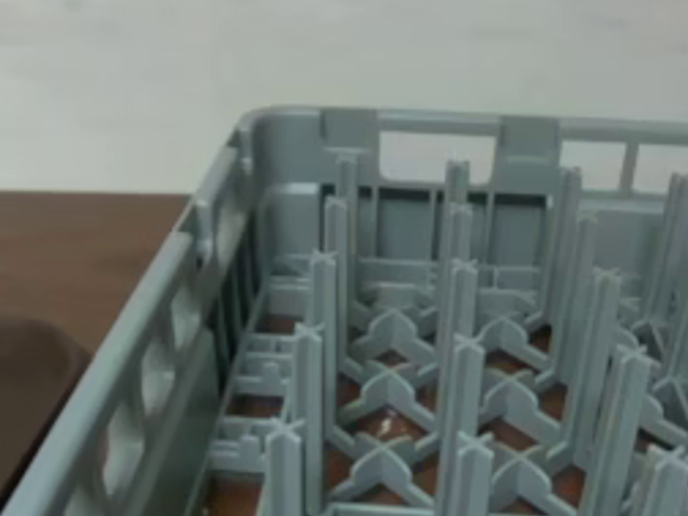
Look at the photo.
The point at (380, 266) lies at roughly 19.2 in from the camera.
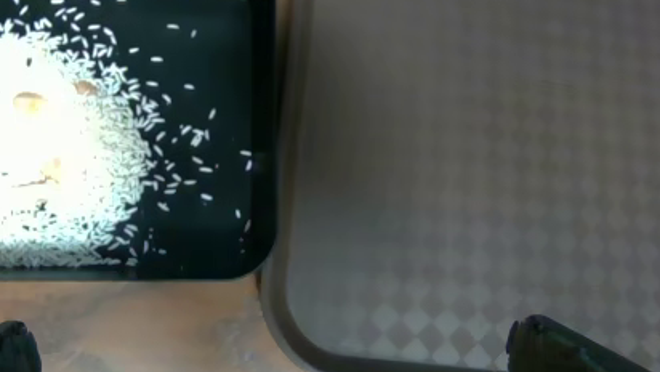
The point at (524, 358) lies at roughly 3.9 in from the camera.
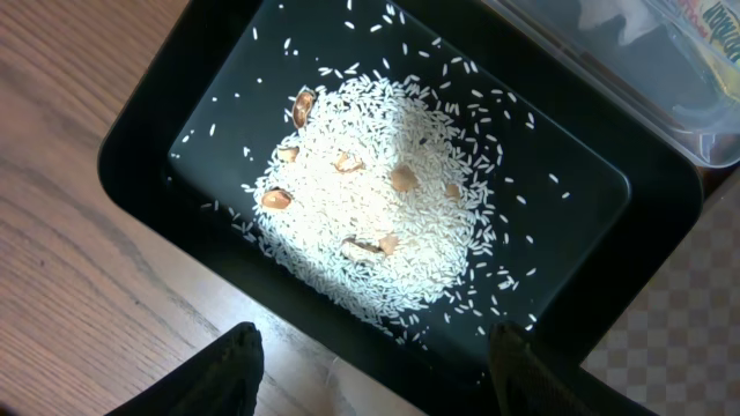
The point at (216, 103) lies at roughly 8.9 in from the camera.
